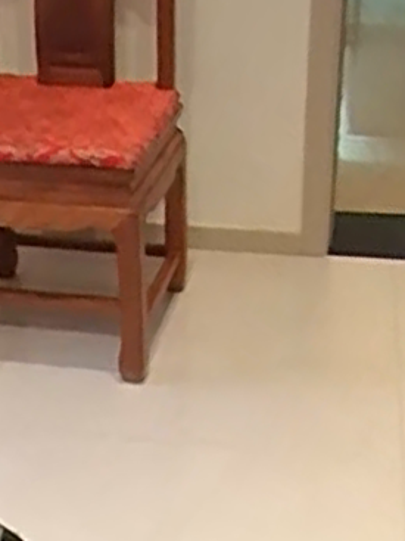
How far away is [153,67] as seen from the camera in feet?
6.75

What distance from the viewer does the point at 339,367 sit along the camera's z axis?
6.879ft

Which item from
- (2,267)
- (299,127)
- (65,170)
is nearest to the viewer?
(65,170)

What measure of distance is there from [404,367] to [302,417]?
264mm

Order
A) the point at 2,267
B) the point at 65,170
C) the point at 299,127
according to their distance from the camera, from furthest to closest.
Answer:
the point at 299,127, the point at 2,267, the point at 65,170

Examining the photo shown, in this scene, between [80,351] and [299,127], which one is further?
[299,127]

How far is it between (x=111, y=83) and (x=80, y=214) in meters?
0.36

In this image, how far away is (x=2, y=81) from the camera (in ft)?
6.24

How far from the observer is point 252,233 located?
2380 mm

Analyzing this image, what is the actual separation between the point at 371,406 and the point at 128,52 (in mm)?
925

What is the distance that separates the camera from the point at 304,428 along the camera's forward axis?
209.7 centimetres

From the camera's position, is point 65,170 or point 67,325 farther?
point 67,325

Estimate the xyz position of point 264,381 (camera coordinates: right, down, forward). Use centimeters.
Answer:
(14.1, 25.2, 219.5)

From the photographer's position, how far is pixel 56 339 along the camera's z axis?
1.94 m

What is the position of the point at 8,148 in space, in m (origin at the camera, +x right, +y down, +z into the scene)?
(-0.344, -0.216, 1.705)

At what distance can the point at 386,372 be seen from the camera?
2.02 m

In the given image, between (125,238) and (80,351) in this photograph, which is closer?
(125,238)

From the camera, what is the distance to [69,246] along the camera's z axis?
1.81 meters

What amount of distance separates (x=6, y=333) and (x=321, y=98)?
842 millimetres

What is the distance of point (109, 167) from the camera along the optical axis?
5.428 feet

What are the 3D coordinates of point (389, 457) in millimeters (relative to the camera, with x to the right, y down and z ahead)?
(378, 378, 1945)

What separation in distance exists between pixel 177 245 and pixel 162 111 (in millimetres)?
360

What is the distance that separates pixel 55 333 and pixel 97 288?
0.19m
